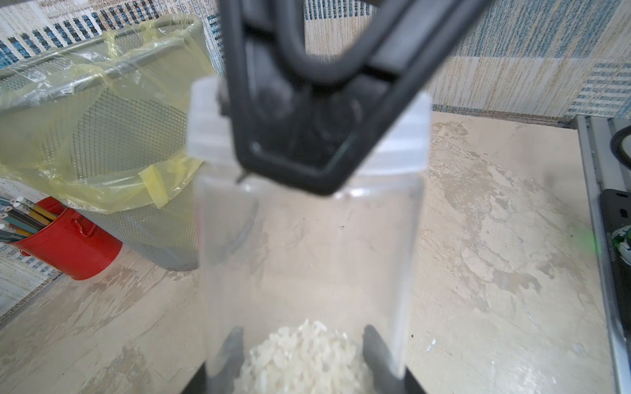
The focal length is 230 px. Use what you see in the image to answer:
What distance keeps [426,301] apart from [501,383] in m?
0.087

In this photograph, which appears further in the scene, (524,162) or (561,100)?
(561,100)

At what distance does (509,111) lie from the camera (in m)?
0.525

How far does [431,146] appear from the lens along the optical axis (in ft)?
1.522

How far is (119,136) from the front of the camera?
0.193 metres

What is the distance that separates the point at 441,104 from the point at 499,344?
1.662 ft

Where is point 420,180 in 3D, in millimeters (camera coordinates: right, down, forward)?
(183, -28, 408)

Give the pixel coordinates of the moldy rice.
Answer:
(303, 357)

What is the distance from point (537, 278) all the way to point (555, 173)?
0.643ft

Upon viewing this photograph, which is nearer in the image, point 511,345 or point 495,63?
point 511,345

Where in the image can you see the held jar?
(308, 255)

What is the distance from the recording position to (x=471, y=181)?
0.398m

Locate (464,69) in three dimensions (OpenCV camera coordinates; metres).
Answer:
(0.338, -0.271, 0.524)

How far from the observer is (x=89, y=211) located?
0.709 feet

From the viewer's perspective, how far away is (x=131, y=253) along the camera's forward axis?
0.403 m

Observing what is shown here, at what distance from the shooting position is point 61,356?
1.029ft

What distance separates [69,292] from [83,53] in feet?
1.193

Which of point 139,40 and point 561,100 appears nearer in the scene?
point 139,40

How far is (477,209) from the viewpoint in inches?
14.34
